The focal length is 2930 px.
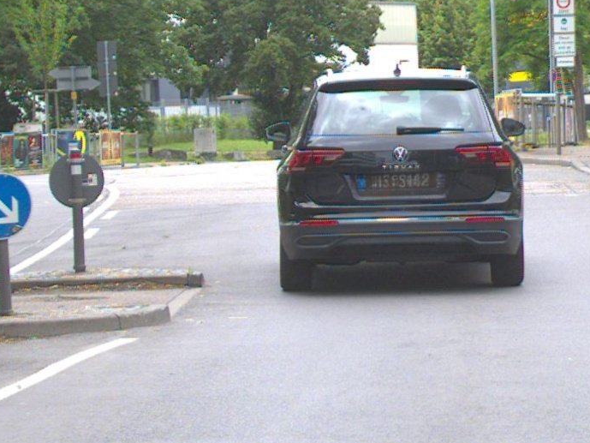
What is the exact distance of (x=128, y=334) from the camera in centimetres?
1831

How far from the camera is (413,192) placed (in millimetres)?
20586

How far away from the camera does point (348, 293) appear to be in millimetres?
21357

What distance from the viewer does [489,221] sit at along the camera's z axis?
67.0 ft

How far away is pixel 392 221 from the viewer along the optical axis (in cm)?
2051

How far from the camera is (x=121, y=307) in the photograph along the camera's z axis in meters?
20.6

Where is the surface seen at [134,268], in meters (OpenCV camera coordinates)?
(-1.36, 0.39, 24.91)

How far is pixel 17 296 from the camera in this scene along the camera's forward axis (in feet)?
71.9

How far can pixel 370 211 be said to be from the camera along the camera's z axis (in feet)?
67.4

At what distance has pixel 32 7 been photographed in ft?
246
